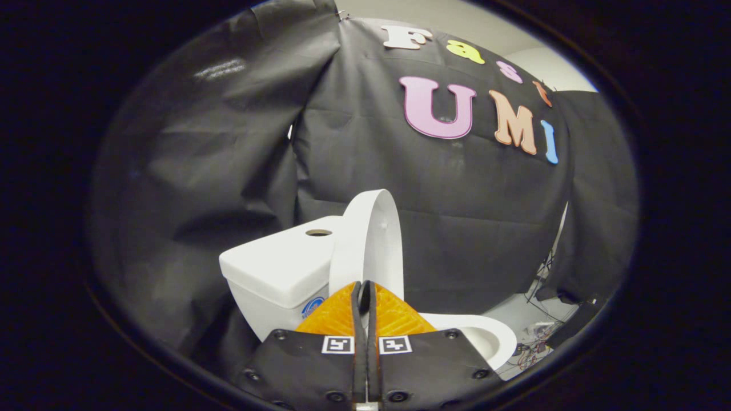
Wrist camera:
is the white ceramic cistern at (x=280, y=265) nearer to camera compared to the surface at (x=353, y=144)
yes
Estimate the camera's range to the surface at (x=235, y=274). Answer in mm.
150 millimeters
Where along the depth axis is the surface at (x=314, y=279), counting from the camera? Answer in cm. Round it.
17 centimeters
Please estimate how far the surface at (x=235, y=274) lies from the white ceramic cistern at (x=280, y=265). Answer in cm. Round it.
6 centimeters
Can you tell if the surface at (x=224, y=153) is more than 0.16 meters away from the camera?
yes
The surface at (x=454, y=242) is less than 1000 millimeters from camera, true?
yes
